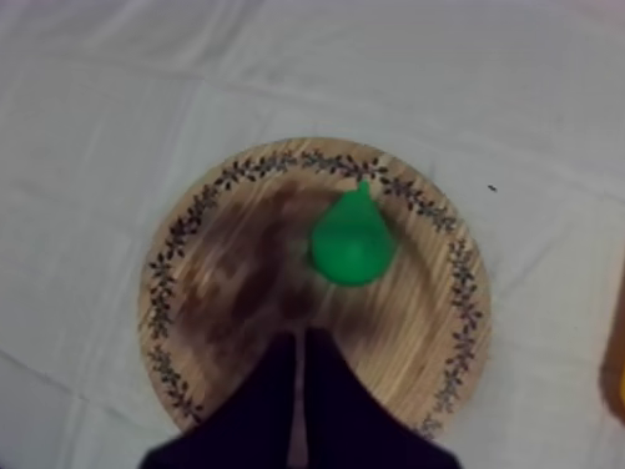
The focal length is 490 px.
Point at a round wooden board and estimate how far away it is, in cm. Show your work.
Position in the image: (232, 287)
Endpoints: (141, 279), (488, 291)
Size in pixels = √((488 - 141)² + (291 - 279)²) = 347 px
True size ≈ 30.2 cm
Depth = focal length · true size / size in pixels = 490 · 30.2 / 347 = 42.6 cm
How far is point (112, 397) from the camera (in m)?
0.405
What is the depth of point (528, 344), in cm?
39.4
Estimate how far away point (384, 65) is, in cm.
44.5
